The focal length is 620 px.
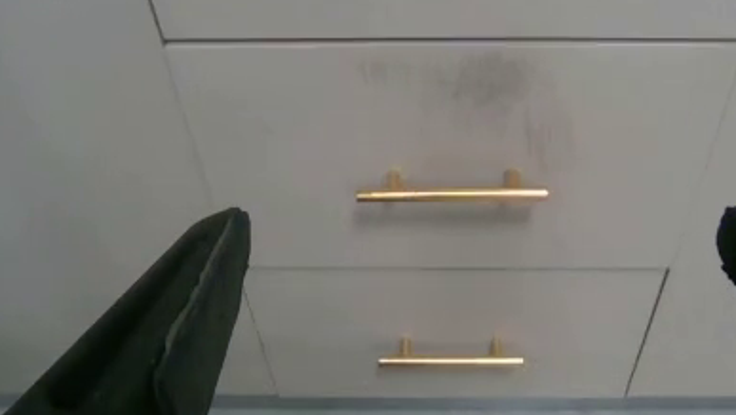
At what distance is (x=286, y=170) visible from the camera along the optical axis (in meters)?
0.504

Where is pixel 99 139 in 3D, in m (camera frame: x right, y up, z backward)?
(-0.201, 0.051, -0.501)

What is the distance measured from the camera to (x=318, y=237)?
0.551 meters

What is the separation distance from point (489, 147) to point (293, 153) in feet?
0.495

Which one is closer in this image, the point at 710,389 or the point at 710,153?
the point at 710,153

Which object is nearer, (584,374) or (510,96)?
(510,96)

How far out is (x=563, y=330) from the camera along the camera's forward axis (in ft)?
2.007

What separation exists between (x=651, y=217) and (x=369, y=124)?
0.821ft

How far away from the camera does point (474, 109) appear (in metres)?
0.450

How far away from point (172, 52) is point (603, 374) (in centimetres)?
53.7

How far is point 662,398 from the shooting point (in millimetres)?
721

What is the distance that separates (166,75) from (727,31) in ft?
1.260

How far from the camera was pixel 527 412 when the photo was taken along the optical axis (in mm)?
727

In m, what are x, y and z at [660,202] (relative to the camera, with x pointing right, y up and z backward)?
(0.244, 0.004, -0.491)

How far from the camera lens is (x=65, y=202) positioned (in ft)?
1.801

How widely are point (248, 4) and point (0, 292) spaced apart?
1.346 ft

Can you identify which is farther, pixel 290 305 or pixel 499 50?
pixel 290 305

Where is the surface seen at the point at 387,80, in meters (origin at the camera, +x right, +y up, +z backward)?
(0.015, 0.088, -0.442)

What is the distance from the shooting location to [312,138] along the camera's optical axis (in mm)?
481

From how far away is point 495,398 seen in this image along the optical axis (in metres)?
0.736

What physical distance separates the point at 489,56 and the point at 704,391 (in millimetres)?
511
